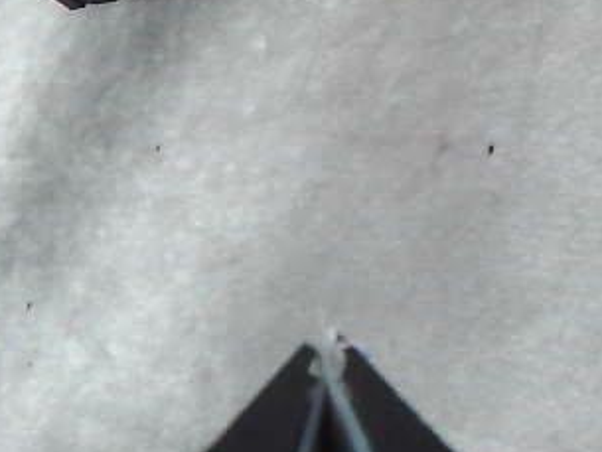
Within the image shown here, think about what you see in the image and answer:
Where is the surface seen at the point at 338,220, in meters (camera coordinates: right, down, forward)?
(0.018, -0.003, 0.417)

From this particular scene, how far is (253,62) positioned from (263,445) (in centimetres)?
41.6

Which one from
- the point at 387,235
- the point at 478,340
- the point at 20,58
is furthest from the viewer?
the point at 20,58

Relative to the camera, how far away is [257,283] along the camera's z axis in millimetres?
433

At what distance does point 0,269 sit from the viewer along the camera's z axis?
22.43 inches

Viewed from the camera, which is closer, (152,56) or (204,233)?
(204,233)

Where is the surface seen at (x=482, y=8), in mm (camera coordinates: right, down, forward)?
(85, -102, 409)

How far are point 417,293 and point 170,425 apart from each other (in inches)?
5.64

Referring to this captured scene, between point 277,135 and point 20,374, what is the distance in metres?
0.20

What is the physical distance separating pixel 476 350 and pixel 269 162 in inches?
6.32

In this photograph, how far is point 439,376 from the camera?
0.36 meters

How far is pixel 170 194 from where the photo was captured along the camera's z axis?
49.7cm

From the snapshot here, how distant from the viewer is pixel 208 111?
1.654 ft

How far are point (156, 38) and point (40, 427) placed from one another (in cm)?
24.2

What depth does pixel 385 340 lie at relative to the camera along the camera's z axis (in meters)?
0.38

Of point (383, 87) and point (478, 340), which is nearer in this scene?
point (478, 340)

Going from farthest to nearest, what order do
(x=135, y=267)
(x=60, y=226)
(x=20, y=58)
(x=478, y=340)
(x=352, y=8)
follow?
(x=20, y=58), (x=60, y=226), (x=135, y=267), (x=352, y=8), (x=478, y=340)

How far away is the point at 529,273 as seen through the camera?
1.142ft

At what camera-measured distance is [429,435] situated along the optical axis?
0.330 feet

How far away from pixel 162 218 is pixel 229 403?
12.4cm

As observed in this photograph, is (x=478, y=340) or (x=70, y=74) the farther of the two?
(x=70, y=74)

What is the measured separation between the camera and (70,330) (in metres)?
0.51

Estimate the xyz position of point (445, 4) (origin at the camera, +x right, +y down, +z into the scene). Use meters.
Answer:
(0.070, -0.107, 0.424)
